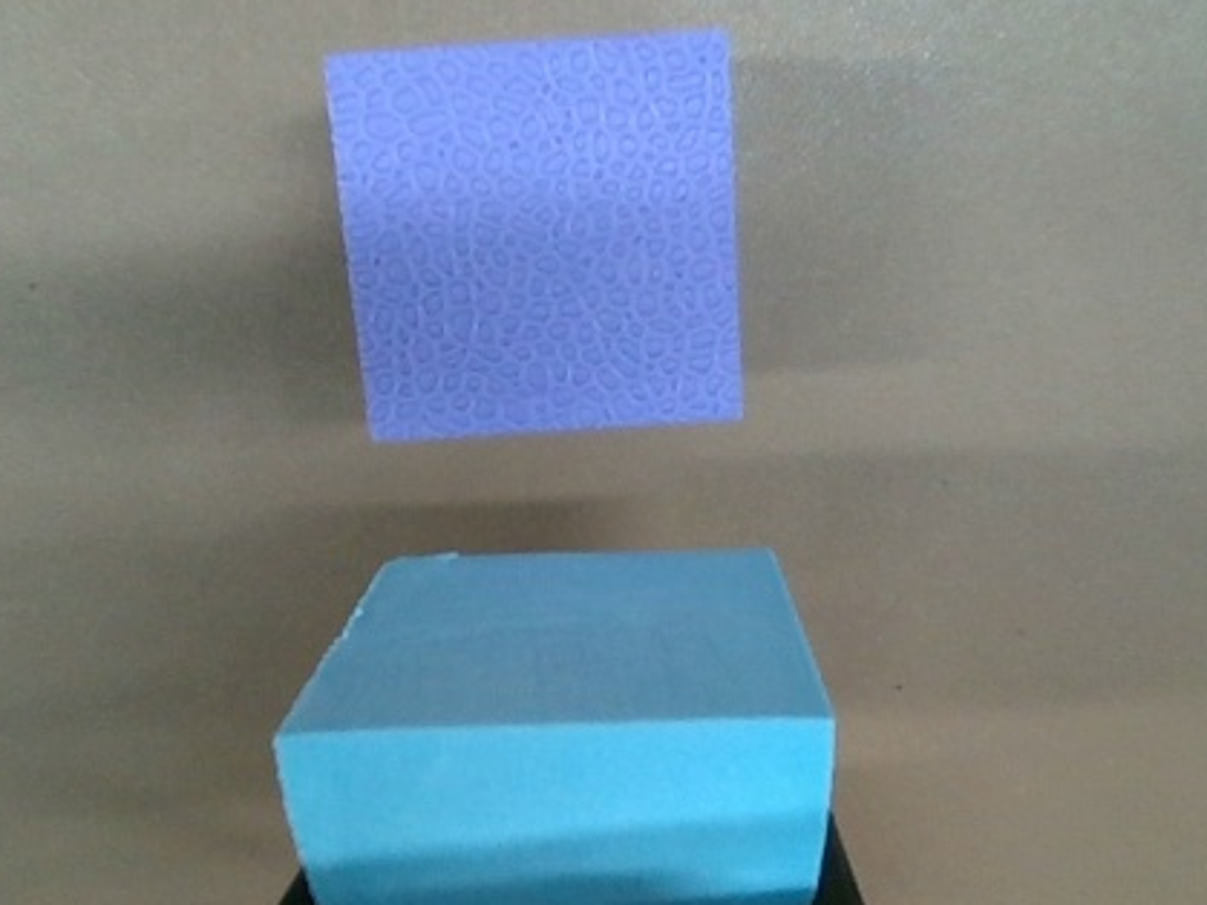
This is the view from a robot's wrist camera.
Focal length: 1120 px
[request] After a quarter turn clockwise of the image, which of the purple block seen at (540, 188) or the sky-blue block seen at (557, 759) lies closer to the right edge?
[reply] The purple block.
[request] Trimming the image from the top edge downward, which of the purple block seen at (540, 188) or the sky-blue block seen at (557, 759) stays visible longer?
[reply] The sky-blue block.
